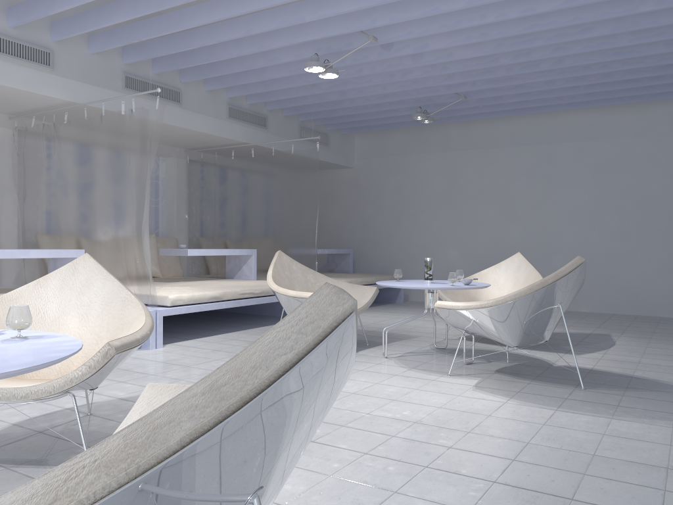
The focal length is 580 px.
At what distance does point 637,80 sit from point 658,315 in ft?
9.07

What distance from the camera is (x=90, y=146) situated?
16.0 ft

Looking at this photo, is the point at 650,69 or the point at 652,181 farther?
the point at 652,181

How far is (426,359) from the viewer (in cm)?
414

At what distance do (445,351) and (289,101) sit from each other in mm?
3839

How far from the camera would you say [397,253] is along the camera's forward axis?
865 cm

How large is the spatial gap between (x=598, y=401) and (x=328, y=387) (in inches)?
107

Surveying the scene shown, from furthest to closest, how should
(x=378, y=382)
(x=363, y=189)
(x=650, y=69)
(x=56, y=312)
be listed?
1. (x=363, y=189)
2. (x=650, y=69)
3. (x=378, y=382)
4. (x=56, y=312)

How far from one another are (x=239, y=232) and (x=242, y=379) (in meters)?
6.35

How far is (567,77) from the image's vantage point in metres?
5.66

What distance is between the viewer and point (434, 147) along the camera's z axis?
8.34 metres

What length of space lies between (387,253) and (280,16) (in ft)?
15.9

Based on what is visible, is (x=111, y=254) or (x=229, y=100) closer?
(x=111, y=254)

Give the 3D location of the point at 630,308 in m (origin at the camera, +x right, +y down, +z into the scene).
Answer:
(3.55, 0.67, 7.03)

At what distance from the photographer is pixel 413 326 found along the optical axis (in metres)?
5.82

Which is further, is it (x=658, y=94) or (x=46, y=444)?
(x=658, y=94)

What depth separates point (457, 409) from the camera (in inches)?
113

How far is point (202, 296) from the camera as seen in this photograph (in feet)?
16.0

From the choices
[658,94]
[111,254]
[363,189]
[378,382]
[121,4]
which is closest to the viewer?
[378,382]

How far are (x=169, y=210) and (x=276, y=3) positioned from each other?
3.91m

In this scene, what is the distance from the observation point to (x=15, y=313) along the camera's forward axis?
5.35 ft

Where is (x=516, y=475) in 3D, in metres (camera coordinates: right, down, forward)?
(0.64, 0.79, 2.06)

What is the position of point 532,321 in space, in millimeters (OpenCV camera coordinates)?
(1134, 397, 3368)
